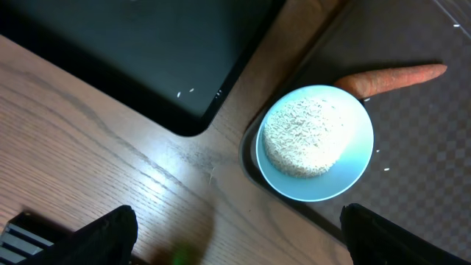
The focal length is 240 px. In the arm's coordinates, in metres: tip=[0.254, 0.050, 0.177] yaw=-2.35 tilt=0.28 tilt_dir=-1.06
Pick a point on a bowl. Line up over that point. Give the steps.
Bowl: at (316, 188)
Spot straight below the gripper: (223, 132)
Offset right in the picture ≈ 0.102 m
Offset up in the picture ≈ -0.056 m
Picture right, in the arm's axes = (cos(yaw), sin(yaw)) = (cos(-2.35), sin(-2.35)) = (-0.703, -0.711)
Picture up, in the arm's axes = (-sin(yaw), cos(yaw)) = (0.711, -0.703)
Move = offset right · picture right + offset up · picture up = 0.102 · (-0.703, -0.711) + (-0.056) · (0.711, -0.703) = (-0.112, -0.033) m
New position = tip + move = (0.254, 0.050) + (-0.112, -0.033) = (0.142, 0.017) m
Distance to move = √((-0.112)² + (-0.033)²) = 0.117 m
Lined up before moving (within 0.02 m)? 0.117 ≥ 0.02, so no
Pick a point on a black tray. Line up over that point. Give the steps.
Black tray: at (386, 33)
Spot straight below the gripper: (223, 132)
Offset right in the picture ≈ 0.182 m
Offset up in the picture ≈ 0.113 m
Picture right, in the arm's axes = (cos(yaw), sin(yaw)) = (cos(-2.35), sin(-2.35)) = (-0.703, -0.711)
Picture up, in the arm's axes = (-sin(yaw), cos(yaw)) = (0.711, -0.703)
Move = offset right · picture right + offset up · picture up = 0.182 · (-0.703, -0.711) + 0.113 · (0.711, -0.703) = (-0.048, -0.209) m
New position = tip + move = (0.254, 0.050) + (-0.048, -0.209) = (0.206, -0.159) m
Distance to move = √((-0.048)² + (-0.209)²) = 0.214 m
Lined up before moving (within 0.02 m)? 0.214 ≥ 0.02, so no
